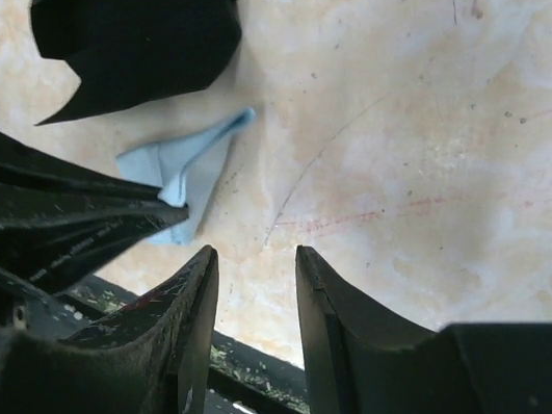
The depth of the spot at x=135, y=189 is 19.6cm.
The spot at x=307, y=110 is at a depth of 20.0cm.
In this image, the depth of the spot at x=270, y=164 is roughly 21.8cm.
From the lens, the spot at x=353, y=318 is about 8.3cm away.
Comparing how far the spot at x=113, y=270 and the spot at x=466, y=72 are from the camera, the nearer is the spot at x=466, y=72.
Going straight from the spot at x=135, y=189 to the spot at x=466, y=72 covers 15.4cm.
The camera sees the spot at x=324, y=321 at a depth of 8.4cm.
